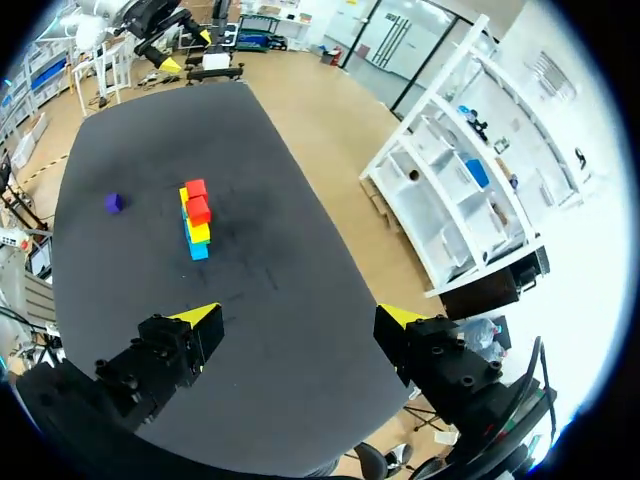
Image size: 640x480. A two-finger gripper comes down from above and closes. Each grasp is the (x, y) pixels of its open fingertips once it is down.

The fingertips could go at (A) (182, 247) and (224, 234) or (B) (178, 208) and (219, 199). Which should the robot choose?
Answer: B

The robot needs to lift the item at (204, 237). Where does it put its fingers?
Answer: [[180, 217], [215, 211]]

